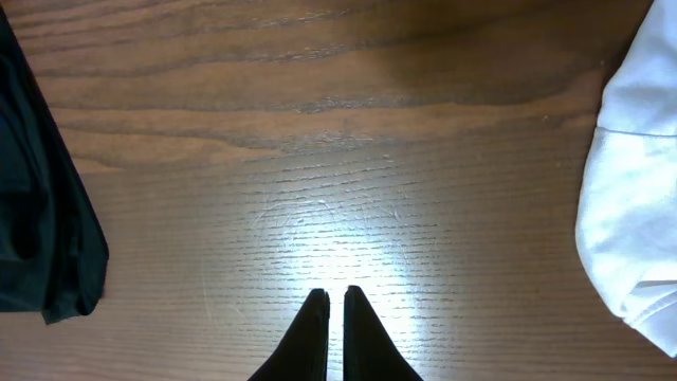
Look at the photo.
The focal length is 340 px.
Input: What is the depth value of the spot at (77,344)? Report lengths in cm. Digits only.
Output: 25.5
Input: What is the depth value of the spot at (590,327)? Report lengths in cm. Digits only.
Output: 18.4
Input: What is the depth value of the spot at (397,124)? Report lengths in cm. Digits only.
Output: 17.1
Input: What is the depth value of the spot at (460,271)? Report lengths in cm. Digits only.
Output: 18.7
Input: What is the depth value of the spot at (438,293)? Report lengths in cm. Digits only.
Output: 19.3
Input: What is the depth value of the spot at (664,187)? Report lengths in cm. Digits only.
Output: 14.3
